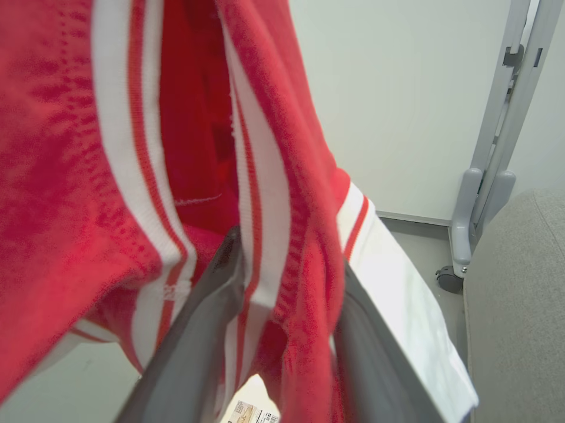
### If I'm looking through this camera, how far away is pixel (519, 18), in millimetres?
545

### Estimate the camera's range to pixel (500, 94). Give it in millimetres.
618

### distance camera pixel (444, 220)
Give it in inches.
31.5

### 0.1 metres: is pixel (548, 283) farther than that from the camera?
Yes

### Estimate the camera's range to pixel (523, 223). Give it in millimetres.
405

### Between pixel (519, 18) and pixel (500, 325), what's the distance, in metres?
0.574

